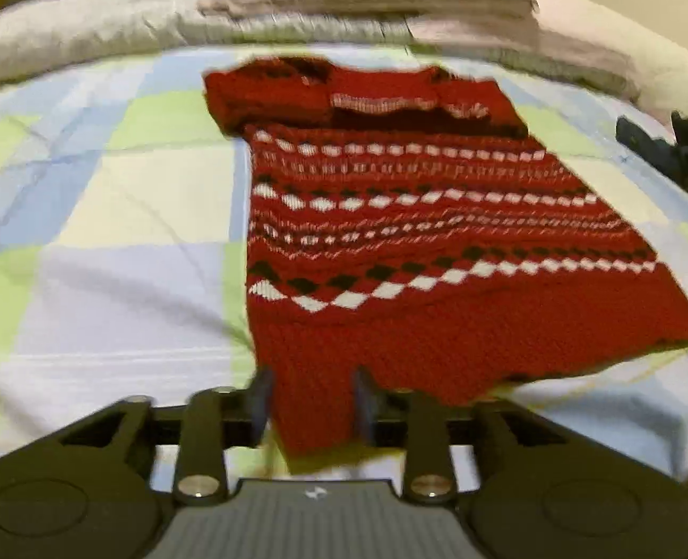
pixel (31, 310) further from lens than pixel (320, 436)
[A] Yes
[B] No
[A]
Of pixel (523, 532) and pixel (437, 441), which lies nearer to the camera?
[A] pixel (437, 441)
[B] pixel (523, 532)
[B]
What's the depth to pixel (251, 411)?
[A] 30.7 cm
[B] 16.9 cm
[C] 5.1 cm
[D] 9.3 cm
[D]
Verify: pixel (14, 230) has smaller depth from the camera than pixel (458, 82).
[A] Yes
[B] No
[A]
